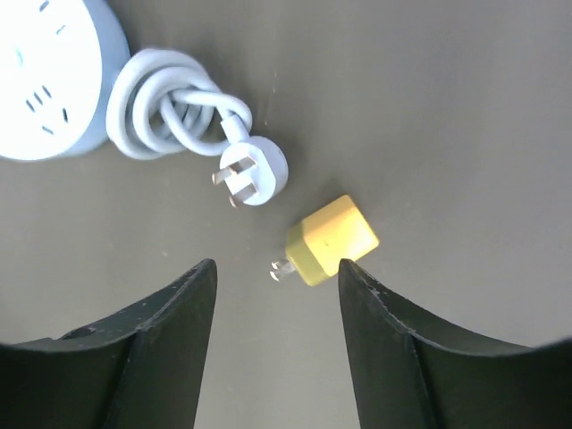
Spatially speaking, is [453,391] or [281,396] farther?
[281,396]

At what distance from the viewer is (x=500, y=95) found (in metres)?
0.19

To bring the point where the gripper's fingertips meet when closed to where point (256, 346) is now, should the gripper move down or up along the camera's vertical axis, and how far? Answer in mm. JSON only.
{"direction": "down", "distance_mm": 71}

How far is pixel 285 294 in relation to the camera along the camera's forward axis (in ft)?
0.77

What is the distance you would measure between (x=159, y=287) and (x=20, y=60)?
150 mm

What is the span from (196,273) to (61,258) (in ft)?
0.55

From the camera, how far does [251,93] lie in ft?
0.66

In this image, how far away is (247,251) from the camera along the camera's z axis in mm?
228

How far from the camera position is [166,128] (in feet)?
0.60

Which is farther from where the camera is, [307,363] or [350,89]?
[307,363]

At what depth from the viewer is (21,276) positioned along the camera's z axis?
24.2cm

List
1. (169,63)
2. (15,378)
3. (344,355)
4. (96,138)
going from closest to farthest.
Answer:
(15,378)
(169,63)
(96,138)
(344,355)

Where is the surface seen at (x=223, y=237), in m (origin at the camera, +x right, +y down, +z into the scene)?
(-0.040, 0.013, 0.226)

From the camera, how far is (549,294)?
226mm

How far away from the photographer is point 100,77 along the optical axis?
0.17 m

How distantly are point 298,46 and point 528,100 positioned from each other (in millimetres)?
132

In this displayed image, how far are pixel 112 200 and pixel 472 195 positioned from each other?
224mm

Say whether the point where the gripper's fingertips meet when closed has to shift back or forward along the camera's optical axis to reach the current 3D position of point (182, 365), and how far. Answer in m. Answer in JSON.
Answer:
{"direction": "back", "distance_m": 0.052}

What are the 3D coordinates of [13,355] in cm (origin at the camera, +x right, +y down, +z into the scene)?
(-3.2, 1.6, 4.0)

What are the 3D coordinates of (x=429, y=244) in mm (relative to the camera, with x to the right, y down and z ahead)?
(91, 17, 221)

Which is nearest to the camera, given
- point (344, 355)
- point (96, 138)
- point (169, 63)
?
point (169, 63)

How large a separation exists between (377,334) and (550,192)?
0.19 meters

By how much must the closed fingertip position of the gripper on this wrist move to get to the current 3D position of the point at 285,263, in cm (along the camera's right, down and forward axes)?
(0.3, 0.9, 7.7)

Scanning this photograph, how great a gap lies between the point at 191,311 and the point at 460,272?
0.18m

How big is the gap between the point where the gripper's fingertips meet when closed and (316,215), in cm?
6.6

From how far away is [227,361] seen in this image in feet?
0.83

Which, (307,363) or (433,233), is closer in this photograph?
(433,233)
